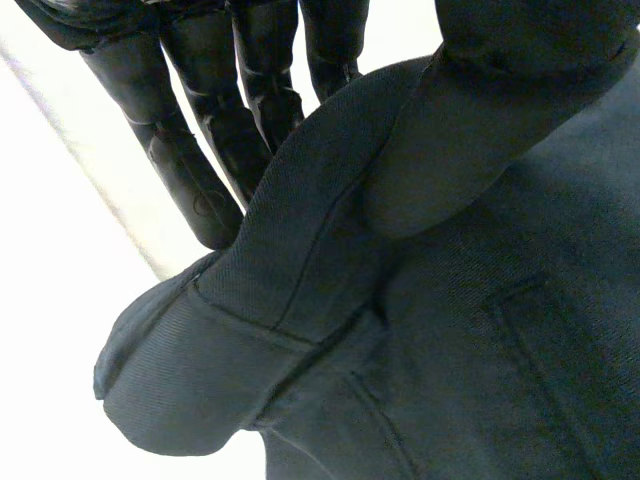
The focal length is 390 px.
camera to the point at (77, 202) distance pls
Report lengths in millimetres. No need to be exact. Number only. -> 541
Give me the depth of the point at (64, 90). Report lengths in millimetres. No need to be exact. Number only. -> 549
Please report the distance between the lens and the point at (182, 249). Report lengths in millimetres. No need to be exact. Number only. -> 610
